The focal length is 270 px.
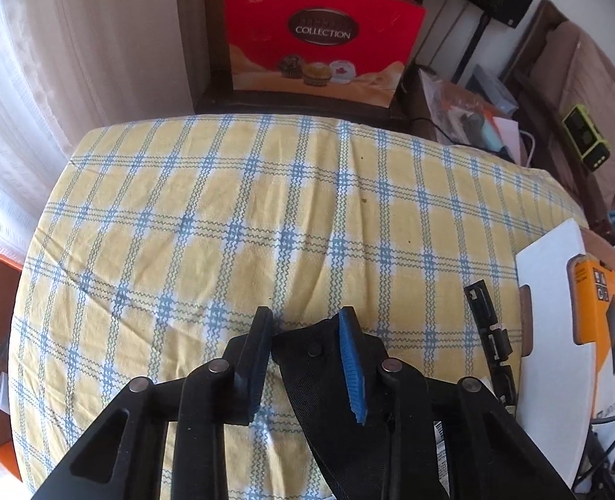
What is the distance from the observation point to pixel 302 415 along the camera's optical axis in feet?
0.342

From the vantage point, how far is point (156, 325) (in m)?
0.117

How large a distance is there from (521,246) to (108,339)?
0.292 m

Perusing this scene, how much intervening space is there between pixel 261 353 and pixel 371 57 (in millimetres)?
495

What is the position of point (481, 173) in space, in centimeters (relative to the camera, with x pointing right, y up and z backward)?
(14.9, 6.6, -18.9)

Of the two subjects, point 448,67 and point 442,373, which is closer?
point 442,373

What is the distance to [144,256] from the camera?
13.1 centimetres

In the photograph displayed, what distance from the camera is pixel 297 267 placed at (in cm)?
13.9

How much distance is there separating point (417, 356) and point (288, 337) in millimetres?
70

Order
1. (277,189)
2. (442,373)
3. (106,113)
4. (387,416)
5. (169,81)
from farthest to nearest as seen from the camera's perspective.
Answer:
(169,81) → (106,113) → (277,189) → (442,373) → (387,416)

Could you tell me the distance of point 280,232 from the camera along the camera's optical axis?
145 mm

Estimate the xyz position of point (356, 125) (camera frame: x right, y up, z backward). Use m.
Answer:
(0.036, 0.092, -0.182)

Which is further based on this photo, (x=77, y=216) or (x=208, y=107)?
(x=208, y=107)

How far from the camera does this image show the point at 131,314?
11.7 centimetres

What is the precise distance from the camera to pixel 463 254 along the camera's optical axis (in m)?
0.157

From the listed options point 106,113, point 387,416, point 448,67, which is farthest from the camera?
point 448,67

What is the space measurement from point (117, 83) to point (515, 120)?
0.934 metres

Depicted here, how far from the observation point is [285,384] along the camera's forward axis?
112mm

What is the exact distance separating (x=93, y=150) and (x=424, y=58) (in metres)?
0.950

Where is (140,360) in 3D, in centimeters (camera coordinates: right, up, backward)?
(-8.5, -5.6, -10.9)

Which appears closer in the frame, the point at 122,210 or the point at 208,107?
the point at 122,210

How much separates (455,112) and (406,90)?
0.120 m

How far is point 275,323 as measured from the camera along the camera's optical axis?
12.7 cm
